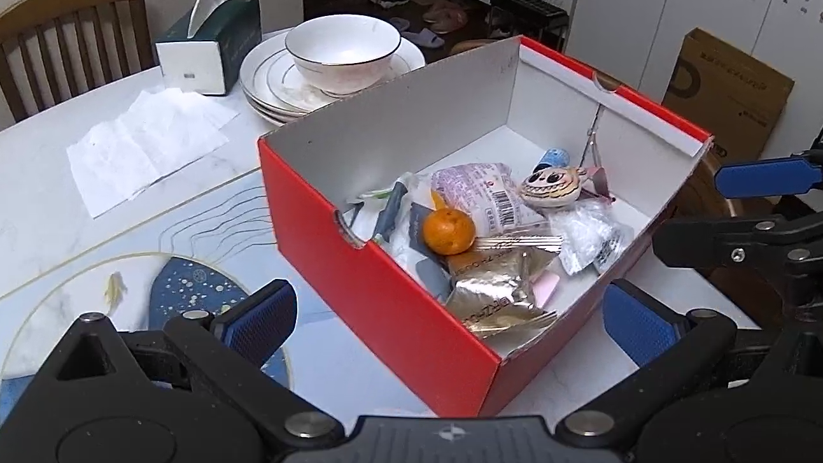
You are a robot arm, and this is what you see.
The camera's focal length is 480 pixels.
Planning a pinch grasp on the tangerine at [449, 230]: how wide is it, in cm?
Just about 3.7 centimetres.
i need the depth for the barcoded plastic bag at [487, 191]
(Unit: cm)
Roughly 36.2 centimetres from the viewpoint.
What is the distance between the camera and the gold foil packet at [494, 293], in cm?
29.2 centimetres.
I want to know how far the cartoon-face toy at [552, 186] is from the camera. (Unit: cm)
Its depth is about 36.1 centimetres.
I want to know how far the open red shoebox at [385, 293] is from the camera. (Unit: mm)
244 millimetres from the camera.
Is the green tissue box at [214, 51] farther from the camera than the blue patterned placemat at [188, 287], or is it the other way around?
The green tissue box, I'd say.
